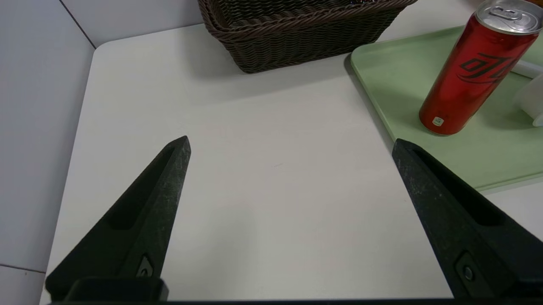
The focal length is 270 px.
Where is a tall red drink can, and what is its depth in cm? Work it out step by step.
Position in the image: (471, 69)
Edge pixels: (455, 44), (501, 81)
Apparent span = √((501 − 455)² + (81 − 44)²) = 59 px
Real span ≈ 5.8 cm
Depth = focal length × real span / apparent span = 270 × 5.8 / 59 = 26.5 cm
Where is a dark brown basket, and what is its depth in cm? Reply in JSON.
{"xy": [292, 30], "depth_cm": 34.6}
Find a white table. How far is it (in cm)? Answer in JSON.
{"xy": [262, 169], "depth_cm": 34.6}
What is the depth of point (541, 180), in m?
0.308
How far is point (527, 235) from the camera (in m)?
0.070
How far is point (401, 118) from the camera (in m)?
0.368
